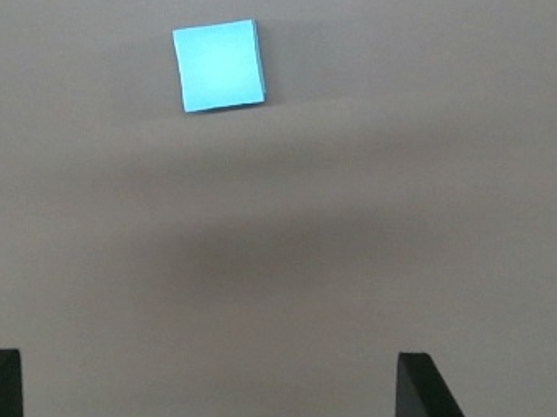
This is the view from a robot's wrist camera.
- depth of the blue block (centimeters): 46.3
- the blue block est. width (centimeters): 6.0
